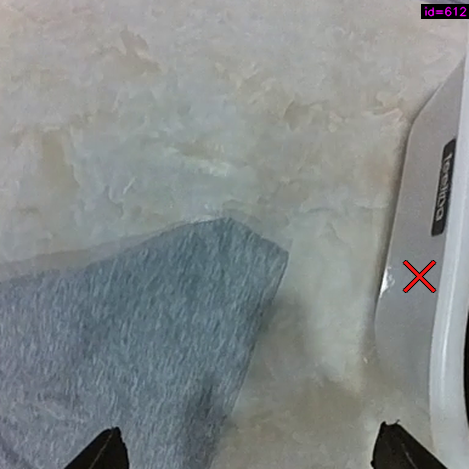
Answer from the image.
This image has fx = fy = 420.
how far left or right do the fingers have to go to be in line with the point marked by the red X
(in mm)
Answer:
right by 81
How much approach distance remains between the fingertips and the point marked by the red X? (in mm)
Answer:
96
